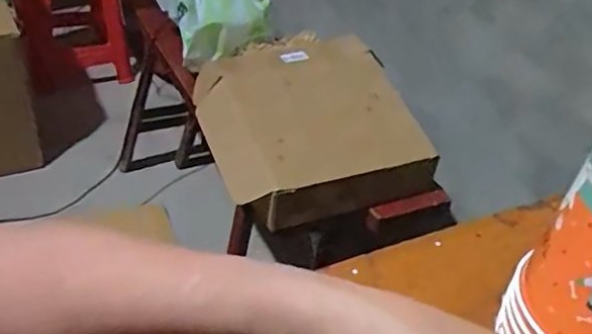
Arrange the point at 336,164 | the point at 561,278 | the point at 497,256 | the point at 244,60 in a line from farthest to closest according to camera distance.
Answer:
1. the point at 244,60
2. the point at 336,164
3. the point at 497,256
4. the point at 561,278

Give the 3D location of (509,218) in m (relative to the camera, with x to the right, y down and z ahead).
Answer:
(0.243, 0.058, 0.655)

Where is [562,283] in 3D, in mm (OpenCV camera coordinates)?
(196, 86, 426)

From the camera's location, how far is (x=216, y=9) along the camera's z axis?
4.057ft

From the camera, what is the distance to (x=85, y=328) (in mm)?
265

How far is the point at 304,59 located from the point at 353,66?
3.67 inches

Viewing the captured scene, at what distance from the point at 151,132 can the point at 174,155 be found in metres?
0.117

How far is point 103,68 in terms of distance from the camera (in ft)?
7.387

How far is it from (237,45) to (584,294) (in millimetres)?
1032

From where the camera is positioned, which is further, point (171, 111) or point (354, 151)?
point (171, 111)

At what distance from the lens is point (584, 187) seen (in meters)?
0.410

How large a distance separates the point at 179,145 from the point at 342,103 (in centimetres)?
90.4

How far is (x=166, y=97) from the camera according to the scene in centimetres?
242.1

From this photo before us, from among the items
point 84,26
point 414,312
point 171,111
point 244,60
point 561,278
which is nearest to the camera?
point 414,312

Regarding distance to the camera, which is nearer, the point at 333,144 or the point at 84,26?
the point at 333,144

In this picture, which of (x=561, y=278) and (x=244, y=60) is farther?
(x=244, y=60)

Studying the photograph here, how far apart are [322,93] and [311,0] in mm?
520

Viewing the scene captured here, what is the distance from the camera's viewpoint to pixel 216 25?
1.259 m

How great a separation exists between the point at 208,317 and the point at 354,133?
30.69 inches

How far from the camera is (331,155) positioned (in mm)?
969

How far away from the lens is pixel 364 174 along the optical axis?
0.944 metres

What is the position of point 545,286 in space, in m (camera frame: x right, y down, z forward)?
(0.191, 0.092, 0.444)

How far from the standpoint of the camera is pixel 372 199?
3.265 ft
